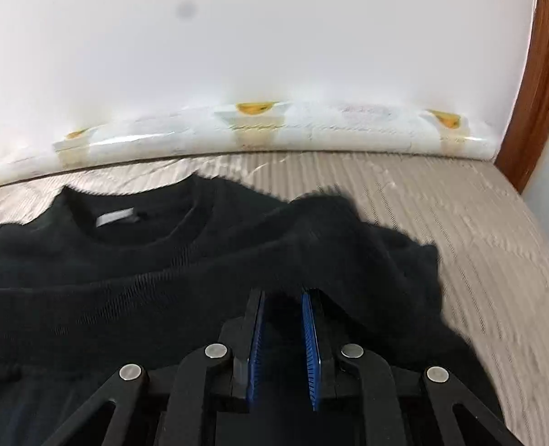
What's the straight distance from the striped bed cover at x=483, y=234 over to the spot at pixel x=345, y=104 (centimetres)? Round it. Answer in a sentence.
The 3D distance between the striped bed cover at x=483, y=234 and the spot at pixel x=345, y=104 comes to 22 cm.
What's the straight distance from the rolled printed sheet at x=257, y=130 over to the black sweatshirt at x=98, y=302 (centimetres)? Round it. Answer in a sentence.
The 3D distance between the rolled printed sheet at x=257, y=130 and the black sweatshirt at x=98, y=302 comes to 23 cm.
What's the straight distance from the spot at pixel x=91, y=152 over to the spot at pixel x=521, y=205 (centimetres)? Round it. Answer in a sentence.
The 3D distance between the spot at pixel x=91, y=152 and the spot at pixel x=521, y=205 comes to 58 cm.
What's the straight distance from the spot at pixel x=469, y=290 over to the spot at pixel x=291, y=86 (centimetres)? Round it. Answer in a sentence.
The 3D distance between the spot at pixel x=469, y=290 and the spot at pixel x=291, y=86 comes to 29 cm.
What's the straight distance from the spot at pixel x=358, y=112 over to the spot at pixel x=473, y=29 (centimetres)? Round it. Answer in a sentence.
The 3D distance between the spot at pixel x=358, y=112 and the spot at pixel x=473, y=29 comes to 22 cm.
